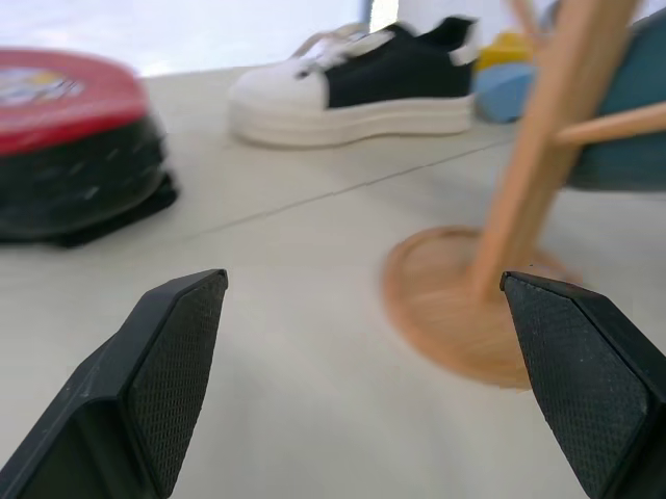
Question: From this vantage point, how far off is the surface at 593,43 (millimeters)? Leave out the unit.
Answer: 152

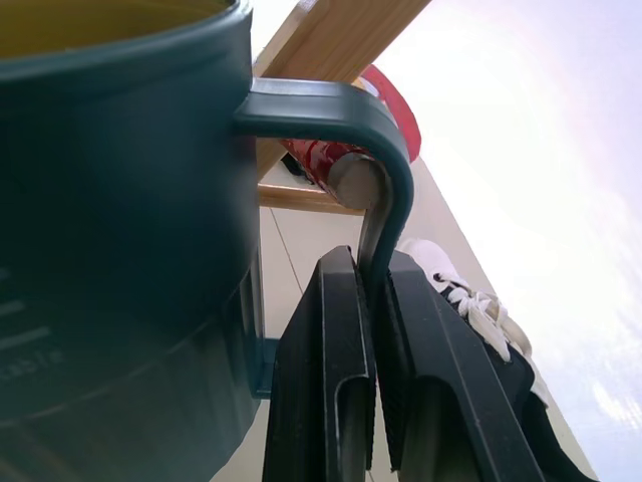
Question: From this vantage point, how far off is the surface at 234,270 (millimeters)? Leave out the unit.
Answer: 72

